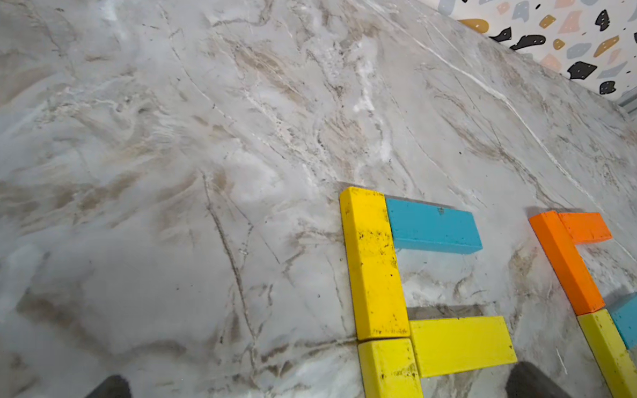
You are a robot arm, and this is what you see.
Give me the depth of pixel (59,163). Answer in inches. 6.8
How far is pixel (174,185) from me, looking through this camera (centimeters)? 19.8
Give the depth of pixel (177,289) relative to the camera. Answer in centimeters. 17.8
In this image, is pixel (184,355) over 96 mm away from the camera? yes
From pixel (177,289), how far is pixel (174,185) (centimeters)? 5.4
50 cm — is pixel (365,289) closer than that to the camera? yes
